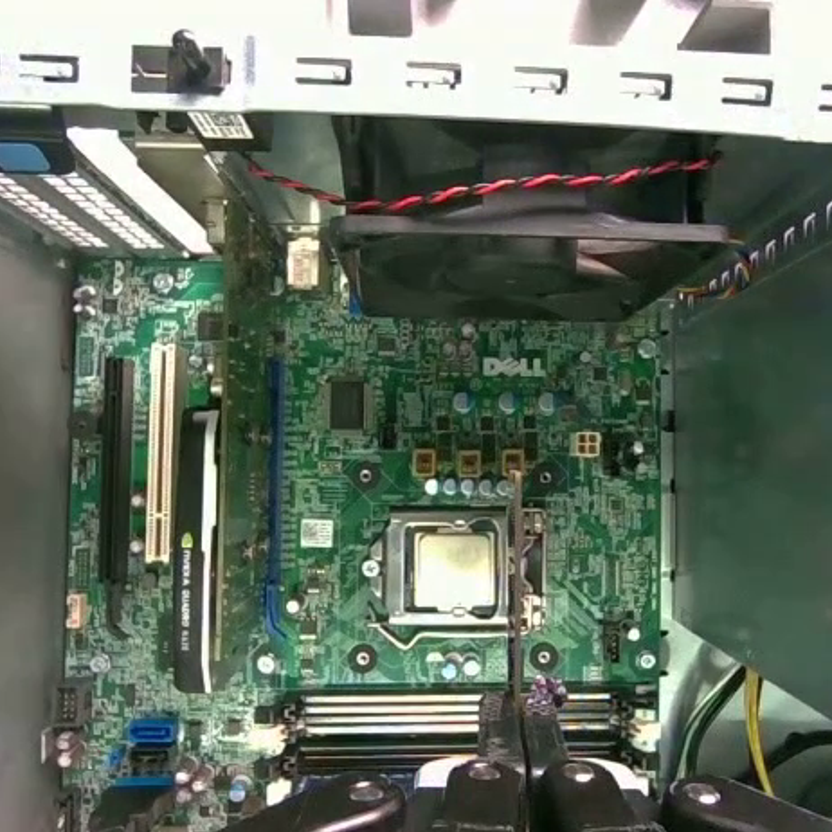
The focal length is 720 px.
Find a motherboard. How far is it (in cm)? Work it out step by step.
Position in the image: (301, 472)
Opposite edges: (71, 525), (660, 565)
Size in the image = sqrt((660 - 71)^2 + (565 - 525)^2) = 590 px
Real size: about 24.4 cm
Distance from the camera = focal length * real size / size in the image = 720 * 24.4 / 590 = 29.8 cm
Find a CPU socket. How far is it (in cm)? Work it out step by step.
Position in the image: (445, 557)
Opposite edges: (445, 510), (445, 627)
Size in the image = 627 - 510 = 117 px
Real size: about 4.8 cm
Distance from the camera = focal length * real size / size in the image = 720 * 4.8 / 117 = 29.5 cm
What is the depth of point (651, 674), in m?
0.302
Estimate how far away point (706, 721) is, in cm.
29.5
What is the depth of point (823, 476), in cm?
19.4
